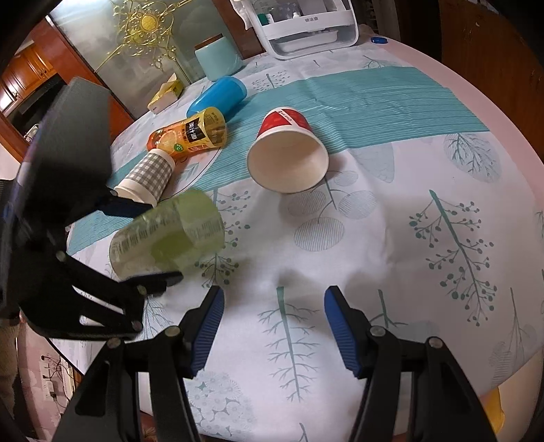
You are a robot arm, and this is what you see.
Q: Tell me which of the green cup @ (x=166, y=234) and the pale teal jar @ (x=218, y=58) sits nearer to the lens.
A: the green cup
Q: Find the distance between the blue cup @ (x=218, y=97) and the camera. No need to be exact.
A: 31 centimetres
Q: Which sits further from the lens, the red paper cup @ (x=287, y=152) or the orange juice cup @ (x=189, y=134)?
A: the orange juice cup
